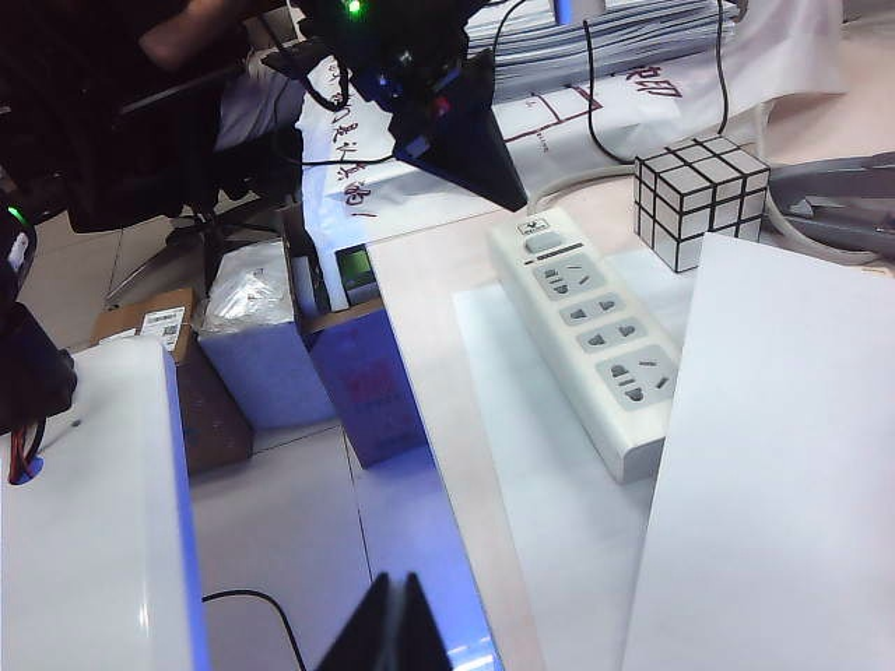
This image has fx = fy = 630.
Is the gap between the fingertips and the grey stapler smaller than 70 cm? (yes/no) Answer: Yes
In image terms, is the power strip left of the end effector? (yes/no) Answer: No
How deep is the power strip relative to the fingertips, in the gripper's pointing direction? Answer: Approx. 20.3 cm
